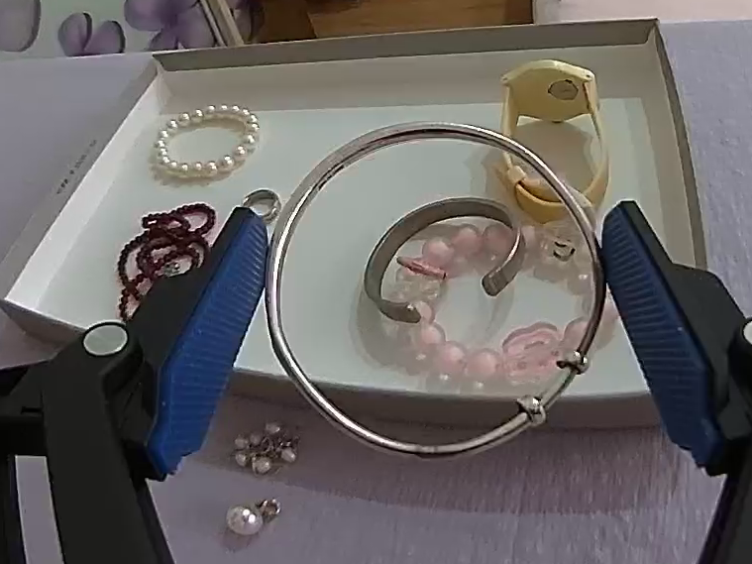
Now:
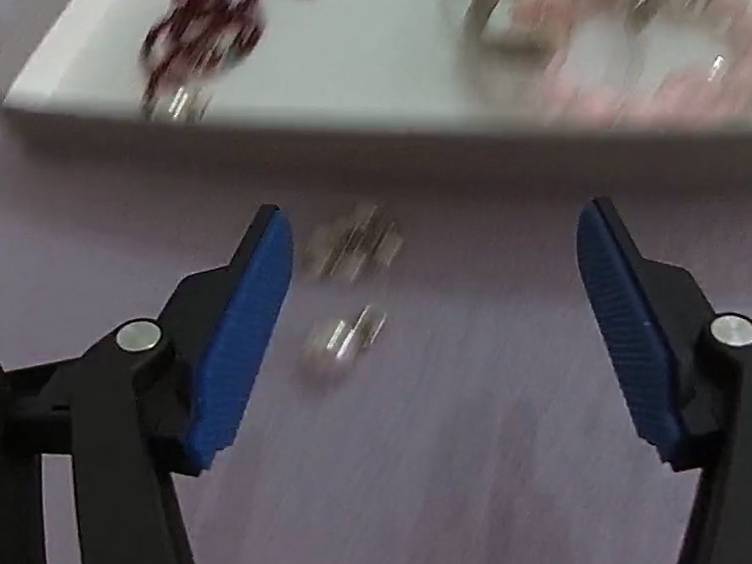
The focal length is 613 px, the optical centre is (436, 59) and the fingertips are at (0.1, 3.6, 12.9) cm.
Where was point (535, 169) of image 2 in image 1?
[389, 415]
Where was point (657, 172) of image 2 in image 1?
[493, 417]
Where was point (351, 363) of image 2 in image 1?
[259, 528]
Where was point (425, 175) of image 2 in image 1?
[313, 408]
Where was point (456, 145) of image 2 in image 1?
[341, 390]
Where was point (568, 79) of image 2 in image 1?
[433, 335]
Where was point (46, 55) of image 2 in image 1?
[39, 260]
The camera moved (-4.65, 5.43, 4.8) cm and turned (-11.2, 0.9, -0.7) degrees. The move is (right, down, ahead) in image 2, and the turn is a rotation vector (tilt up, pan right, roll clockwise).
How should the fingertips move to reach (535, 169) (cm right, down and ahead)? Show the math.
Match in image 1: (389, 415)
Lens distortion: significant, but it mostly cancels in the depth
With the camera's turn undone = (389, 415) rotated by (11.2, -0.9, 0.7) degrees = (380, 269)
Disparity in x = 380 - 535 = -155 px
Pixels from centre = 380 - 436 = -56 px
Depth = (focal length * move right - pixels from centre * move ahead) / disparity = (613 * (-4.65) - (-56) * 4.8) / (-155) = (-2850.45 - (-268.8)) / (-155) = -2581.65 / (-155) = 16.7 cm
Right of the camera = (x - centre x) * depth / focal length = (535 - 436) * 16.7 / 613 = 2.7 cm
Down from the camera = (y - centre y) * depth / focal length = (169 - 59) * 16.7 / 613 = 3.0 cm
From the fingertips = (right, down, depth) - fingertips = (2.7, 3.0, 16.7) - (0.1, 3.6, 12.9) = (2.6, -0.6, 3.8) cm
Is that point where the fingertips would close? no
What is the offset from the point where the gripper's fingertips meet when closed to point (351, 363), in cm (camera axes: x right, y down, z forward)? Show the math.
Match in image 1: (259, 528)
Lens distortion: too large to triangulate
Estimated depth ~ 14.6 cm
Right of the camera ~ -2.2 cm
Down from the camera ~ 8.0 cm
From the fingertips = (right, down, depth) - fingertips = (-2.2, 8.0, 14.6) - (0.1, 3.6, 12.9) = (-2.3, 4.4, 1.7) cm
Is that point where the fingertips would close? no
